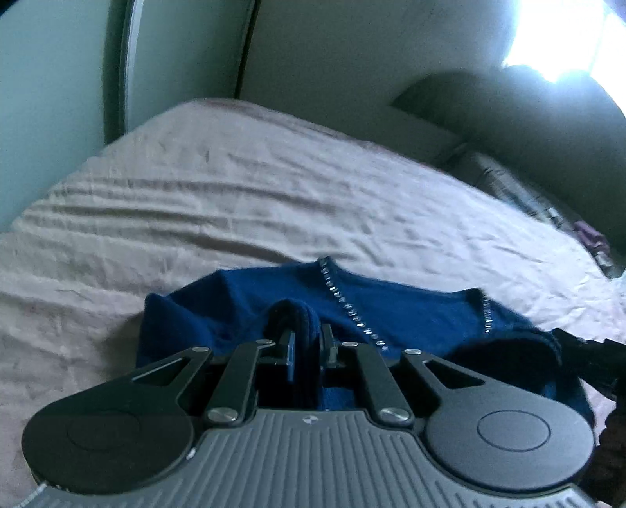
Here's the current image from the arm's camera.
the bed at (196, 203) depth value:
26.4 centimetres
camera-nearest of the surface at (453, 258) and the surface at (325, 63):
The surface at (453, 258)
the surface at (380, 144) distance from the bed at (196, 203):
123.0 centimetres
the surface at (411, 283) camera depth:
27.8 centimetres
estimated depth of the surface at (401, 137):
124.6 centimetres
